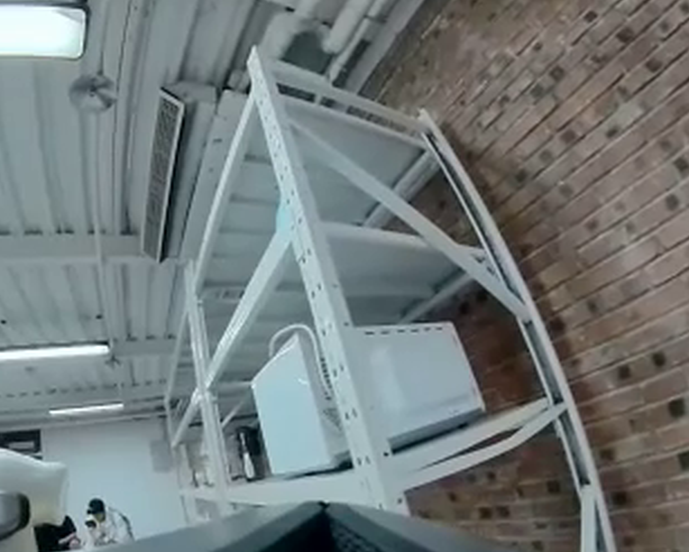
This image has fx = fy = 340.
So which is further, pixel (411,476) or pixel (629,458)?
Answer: pixel (629,458)
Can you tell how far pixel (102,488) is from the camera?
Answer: approx. 11.3 ft
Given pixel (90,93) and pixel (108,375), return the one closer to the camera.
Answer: pixel (90,93)
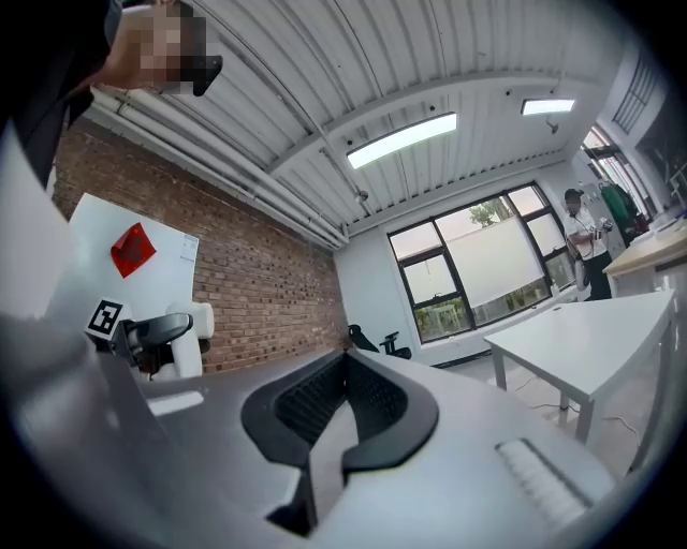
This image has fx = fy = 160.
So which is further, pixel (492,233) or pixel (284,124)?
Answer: pixel (492,233)
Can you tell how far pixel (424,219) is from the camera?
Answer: approx. 9.2 ft
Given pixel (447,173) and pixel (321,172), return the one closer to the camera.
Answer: pixel (321,172)
